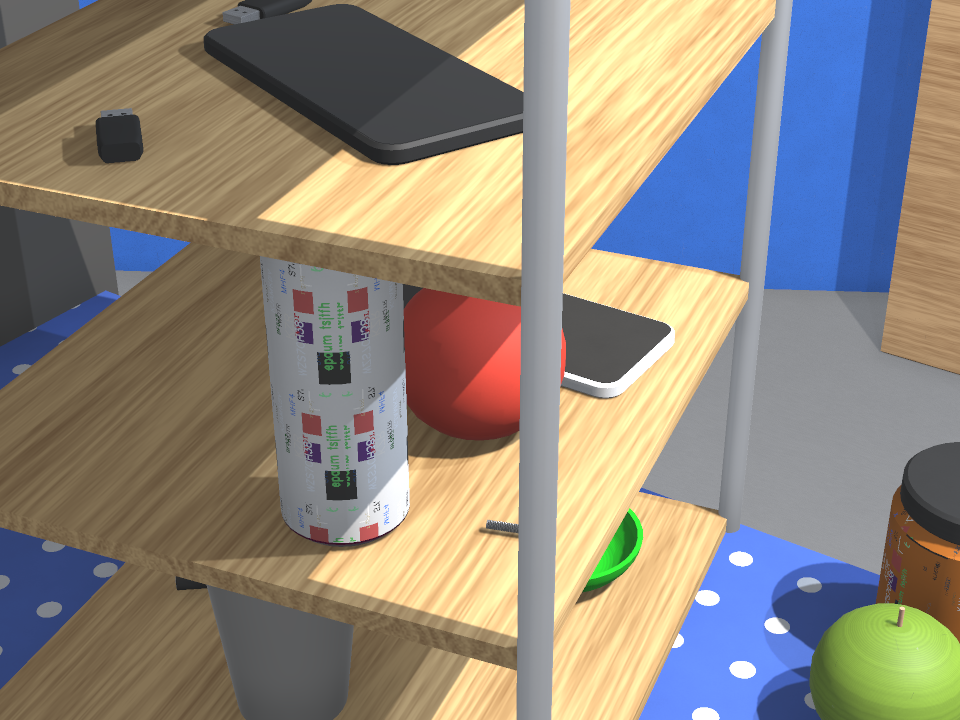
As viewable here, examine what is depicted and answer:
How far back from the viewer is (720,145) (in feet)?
9.710

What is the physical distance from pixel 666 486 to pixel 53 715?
183.0 centimetres

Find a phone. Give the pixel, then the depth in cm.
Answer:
[370,82], 62.8 cm

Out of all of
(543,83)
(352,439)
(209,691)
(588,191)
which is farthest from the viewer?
(209,691)

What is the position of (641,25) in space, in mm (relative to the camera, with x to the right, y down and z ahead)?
(74, -152, 713)

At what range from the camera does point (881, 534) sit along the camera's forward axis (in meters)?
2.412

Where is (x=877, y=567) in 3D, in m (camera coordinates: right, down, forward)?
(0.594, 0.310, 2.342)

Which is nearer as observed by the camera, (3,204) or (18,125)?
(3,204)

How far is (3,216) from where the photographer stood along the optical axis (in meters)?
1.067

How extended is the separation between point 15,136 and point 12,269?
1.662 ft

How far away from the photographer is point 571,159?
58.1 cm

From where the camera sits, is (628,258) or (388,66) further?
(628,258)

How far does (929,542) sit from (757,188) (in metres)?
0.196

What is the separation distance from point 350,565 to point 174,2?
0.969 feet

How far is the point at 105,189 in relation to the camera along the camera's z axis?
560mm

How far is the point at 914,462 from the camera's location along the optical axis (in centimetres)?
78.0

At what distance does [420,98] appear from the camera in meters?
0.613

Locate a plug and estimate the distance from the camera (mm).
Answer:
[261,9], 714 mm

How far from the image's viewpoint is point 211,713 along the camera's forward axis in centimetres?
76.8
